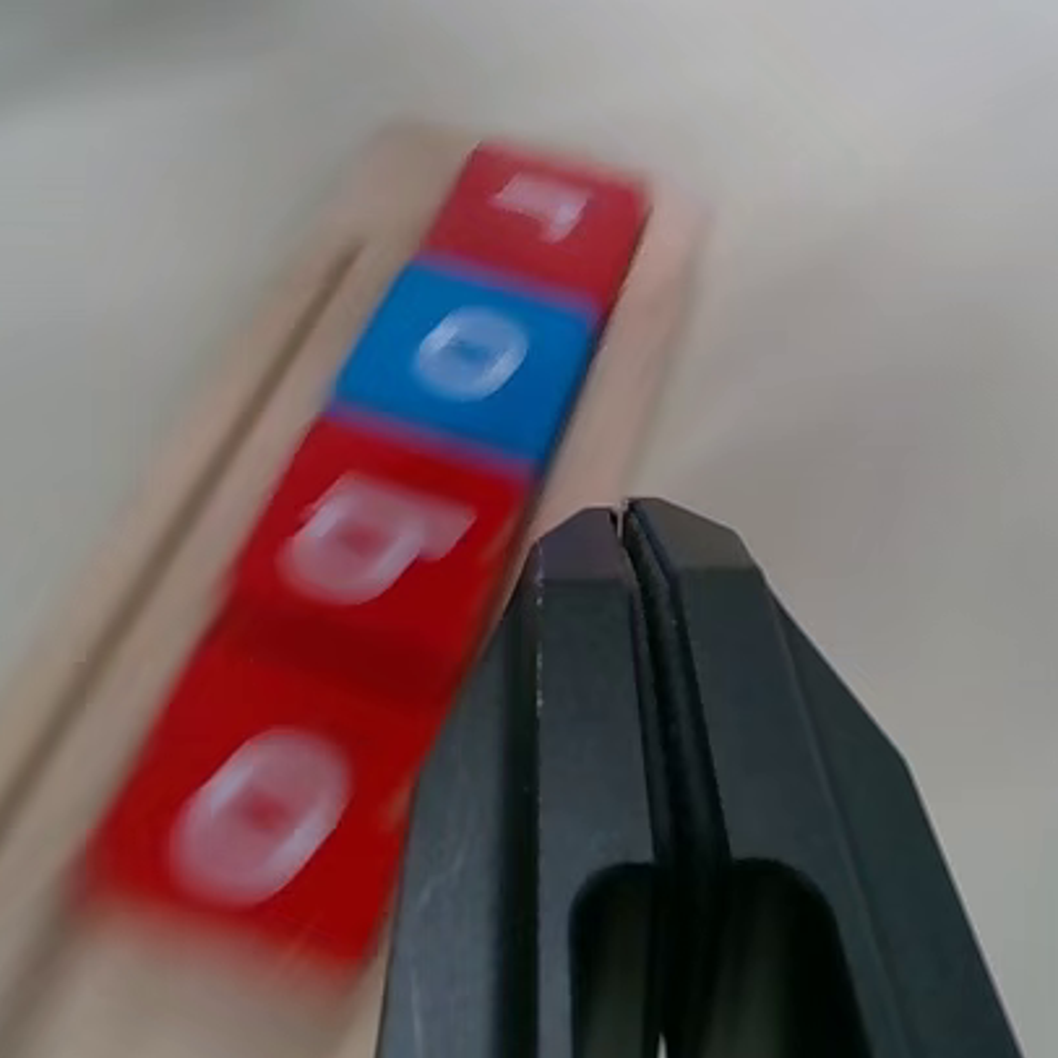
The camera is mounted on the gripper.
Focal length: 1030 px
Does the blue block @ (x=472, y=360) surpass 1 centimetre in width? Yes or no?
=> yes
